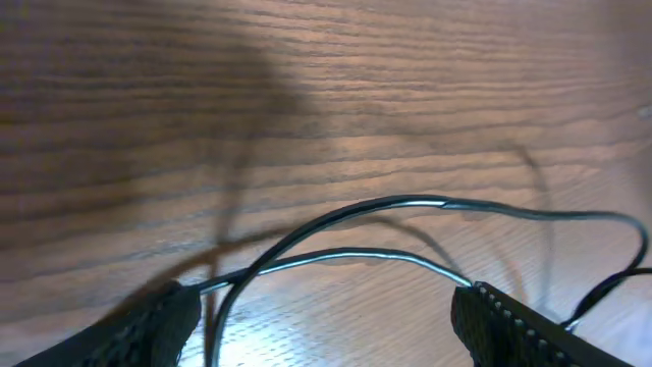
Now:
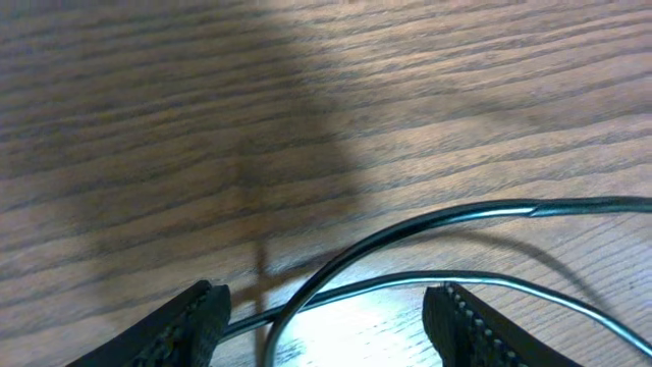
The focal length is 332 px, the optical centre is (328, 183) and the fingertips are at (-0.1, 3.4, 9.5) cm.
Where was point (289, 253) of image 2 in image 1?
[245, 227]
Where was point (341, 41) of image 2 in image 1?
[304, 59]
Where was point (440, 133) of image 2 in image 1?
[369, 144]
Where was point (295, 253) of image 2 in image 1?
[251, 228]
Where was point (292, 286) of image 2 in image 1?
[244, 256]
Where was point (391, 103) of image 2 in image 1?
[336, 115]
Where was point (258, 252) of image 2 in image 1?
[218, 225]
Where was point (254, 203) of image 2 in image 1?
[220, 181]
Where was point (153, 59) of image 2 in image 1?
[143, 41]
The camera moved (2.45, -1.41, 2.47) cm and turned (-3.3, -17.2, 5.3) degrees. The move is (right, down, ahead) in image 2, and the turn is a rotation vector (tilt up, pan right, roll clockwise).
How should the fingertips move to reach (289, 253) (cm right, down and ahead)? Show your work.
Same point in image 1: (245, 227)
Lens distortion: small
Corrected for the turn = (245, 227) rotated by (3.3, 17.2, -5.3) degrees = (350, 209)
Shift in x = 350 - 289 = 61 px
Pixels from centre = 350 - 328 = 22 px
Depth = (focal length × move right - pixels from centre × move ahead) / shift = (332 × 2.45 - 22 × 2.47) / 61 = (813.4 - 54.34) / 61 = 759.06 / 61 = 12.4 cm
Right of the camera = (x - centre x) × depth / focal length = (289 - 328) × 12.4 / 332 = -1.5 cm
Down from the camera = (y - centre y) × depth / focal length = (253 - 183) × 12.4 / 332 = 2.6 cm
Offset = (right, down, depth) - fingertips = (-1.5, 2.6, 12.4) - (-0.1, 3.4, 9.5) = (-1.4, -0.8, 2.9) cm
Between the fingers? no
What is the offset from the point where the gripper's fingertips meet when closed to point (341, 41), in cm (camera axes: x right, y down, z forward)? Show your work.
Same point in image 1: (304, 59)
Lens distortion: small
Corrected for the turn = (304, 59) rotated by (3.3, 17.2, -5.3) degrees = (393, 32)
Shift in x = 393 - 341 = 52 px
Pixels from centre = 393 - 328 = 65 px
Depth = (focal length × move right - pixels from centre × move ahead) / shift = (332 × 2.45 - 65 × 2.47) / 52 = (813.4 - 160.55) / 52 = 652.85 / 52 = 12.6 cm
Right of the camera = (x - centre x) × depth / focal length = (341 - 328) × 12.6 / 332 = 0.5 cm
Down from the camera = (y - centre y) × depth / focal length = (41 - 183) × 12.6 / 332 = -5.4 cm
Offset = (right, down, depth) - fingertips = (0.5, -5.4, 12.6) - (-0.1, 3.4, 9.5) = (0.6, -8.8, 3.1) cm
Between the fingers? no
